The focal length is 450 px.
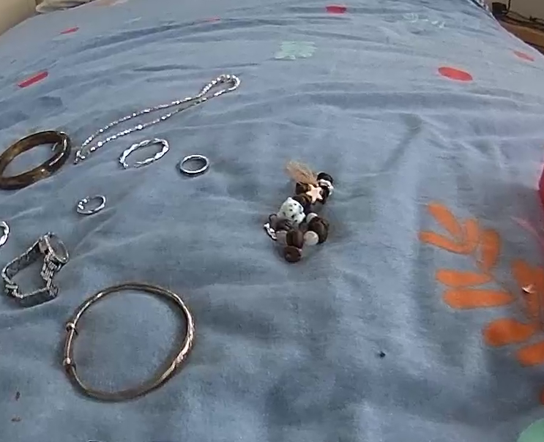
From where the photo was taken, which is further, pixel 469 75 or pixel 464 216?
pixel 469 75

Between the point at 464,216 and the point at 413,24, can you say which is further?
the point at 413,24

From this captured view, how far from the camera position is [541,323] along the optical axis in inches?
8.03

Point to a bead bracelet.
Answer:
(301,217)

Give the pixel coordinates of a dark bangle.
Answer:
[31, 158]

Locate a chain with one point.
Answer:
(156, 116)

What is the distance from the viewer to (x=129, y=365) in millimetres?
192

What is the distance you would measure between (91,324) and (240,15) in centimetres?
69.3

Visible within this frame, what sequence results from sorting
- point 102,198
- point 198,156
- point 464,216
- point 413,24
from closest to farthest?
point 464,216
point 102,198
point 198,156
point 413,24

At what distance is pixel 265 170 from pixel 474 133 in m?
0.200

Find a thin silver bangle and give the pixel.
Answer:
(130, 342)

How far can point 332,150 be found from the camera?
12.97 inches

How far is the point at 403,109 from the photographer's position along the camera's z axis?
0.399 meters

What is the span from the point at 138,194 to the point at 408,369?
0.668 ft

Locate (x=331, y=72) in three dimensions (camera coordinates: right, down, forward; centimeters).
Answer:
(6.8, -16.8, 48.3)

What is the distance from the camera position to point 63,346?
202mm

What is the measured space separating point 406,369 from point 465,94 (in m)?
0.356

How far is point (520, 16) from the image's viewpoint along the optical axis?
1.542 meters

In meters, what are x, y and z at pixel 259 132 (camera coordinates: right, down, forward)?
(-0.008, -0.070, 0.352)

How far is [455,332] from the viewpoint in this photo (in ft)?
0.656

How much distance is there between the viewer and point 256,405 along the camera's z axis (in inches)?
6.93

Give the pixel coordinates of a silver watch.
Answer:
[35, 271]
